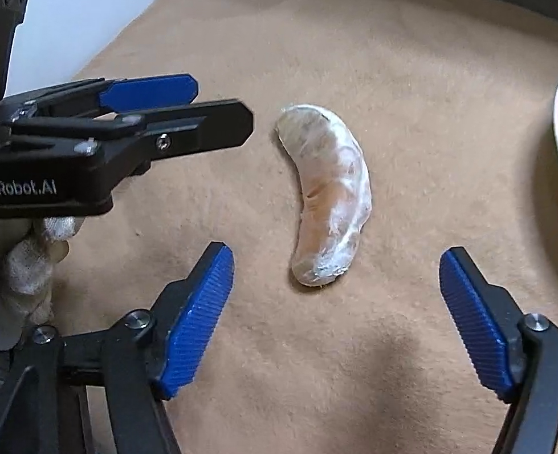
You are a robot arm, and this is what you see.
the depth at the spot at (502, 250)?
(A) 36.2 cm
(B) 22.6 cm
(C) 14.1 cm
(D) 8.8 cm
C
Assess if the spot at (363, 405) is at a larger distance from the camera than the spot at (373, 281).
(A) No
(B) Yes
A
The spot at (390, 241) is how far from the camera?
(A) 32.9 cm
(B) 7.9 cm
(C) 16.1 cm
C
